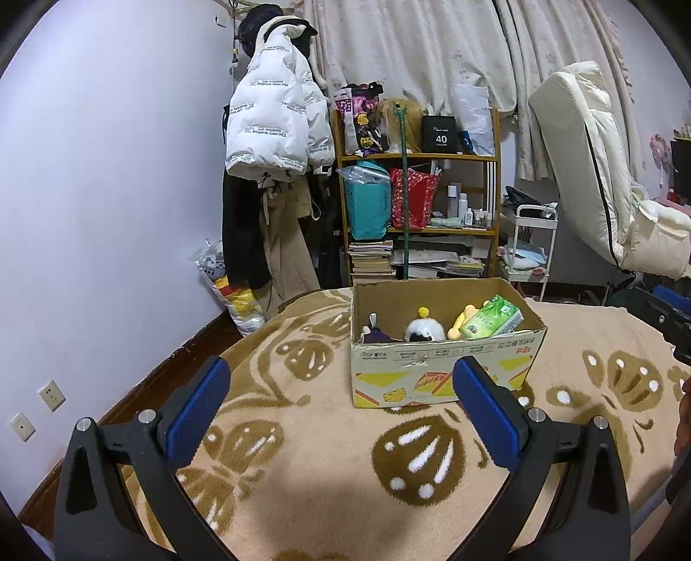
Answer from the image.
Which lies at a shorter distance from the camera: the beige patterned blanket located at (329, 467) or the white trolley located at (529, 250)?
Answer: beige patterned blanket
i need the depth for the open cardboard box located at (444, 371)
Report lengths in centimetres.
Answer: 27.8
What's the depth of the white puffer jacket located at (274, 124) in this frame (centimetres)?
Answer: 72.6
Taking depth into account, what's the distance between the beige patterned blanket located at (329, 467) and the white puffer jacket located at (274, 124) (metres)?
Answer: 0.878
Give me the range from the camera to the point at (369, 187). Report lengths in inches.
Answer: 39.7
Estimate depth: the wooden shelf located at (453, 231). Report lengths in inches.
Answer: 41.7
